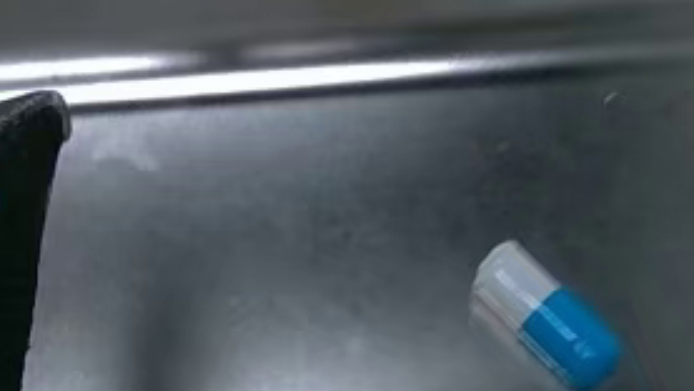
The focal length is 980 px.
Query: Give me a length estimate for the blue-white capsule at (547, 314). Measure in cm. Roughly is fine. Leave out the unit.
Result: 2
